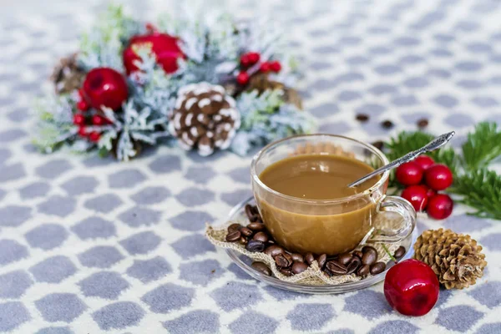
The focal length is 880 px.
Please tell me the depth of the red apple-like ornament at column 158, row 48 as seen from the camera. Use mm.
Answer: Approx. 826 mm
Please tell me the depth of the small pine cone at column 451, row 257 as seen from the camera. Use mm.
Answer: Approx. 600 mm
Please tell me the depth of the glass cup as seen from the camera. Use mm.
Answer: Approx. 596 mm
Please tell me the depth of the metal teaspoon as seen from the camera. Use mm.
Answer: Approx. 600 mm
Please tell me the depth of the glass saucer as seen from the camera. Use mm.
Answer: Approx. 601 mm
Please tell me the depth of the surface at column 179, row 255 as seen from the camera. Use mm.
Answer: Approx. 656 mm
